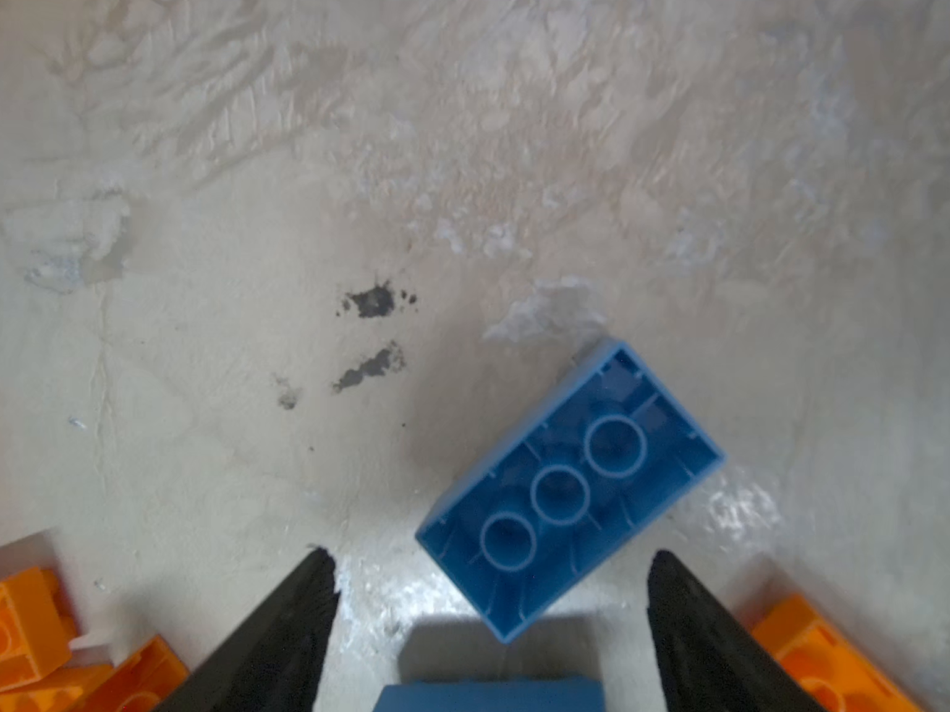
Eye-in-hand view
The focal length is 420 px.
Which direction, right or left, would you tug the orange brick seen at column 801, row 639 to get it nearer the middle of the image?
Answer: Left.
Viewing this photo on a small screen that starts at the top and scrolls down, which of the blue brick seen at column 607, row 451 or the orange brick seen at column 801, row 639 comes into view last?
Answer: The orange brick.
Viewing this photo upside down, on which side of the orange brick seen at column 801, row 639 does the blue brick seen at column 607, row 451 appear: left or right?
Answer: Right.
